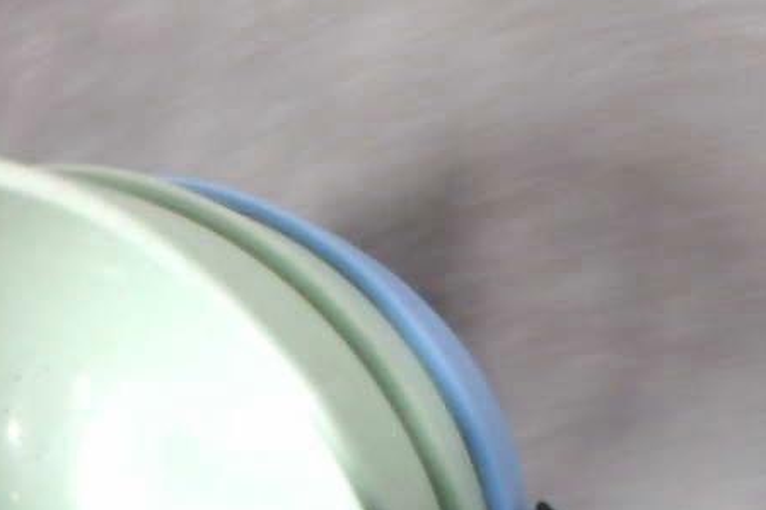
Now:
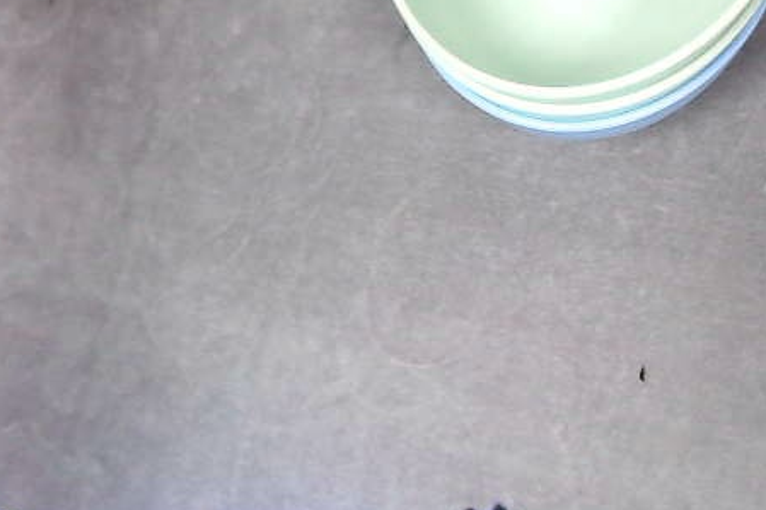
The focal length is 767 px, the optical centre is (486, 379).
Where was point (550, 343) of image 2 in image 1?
out of view
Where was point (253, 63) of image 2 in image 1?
hidden
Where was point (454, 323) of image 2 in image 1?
out of view
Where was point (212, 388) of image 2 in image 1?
out of view
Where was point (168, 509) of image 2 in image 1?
out of view
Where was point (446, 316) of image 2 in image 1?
out of view
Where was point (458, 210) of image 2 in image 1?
out of view
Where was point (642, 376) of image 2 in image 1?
out of view
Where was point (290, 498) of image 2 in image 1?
out of view
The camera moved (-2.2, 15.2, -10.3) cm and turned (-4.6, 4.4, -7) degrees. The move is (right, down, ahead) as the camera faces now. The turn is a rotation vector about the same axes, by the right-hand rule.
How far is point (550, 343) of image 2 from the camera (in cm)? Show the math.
Match in image 1: out of view, so can't triangulate
Estimated depth ≈ 32.2 cm
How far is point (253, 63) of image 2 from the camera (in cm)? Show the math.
Match in image 1: hidden, so can't triangulate
Estimated depth ≈ 35.9 cm
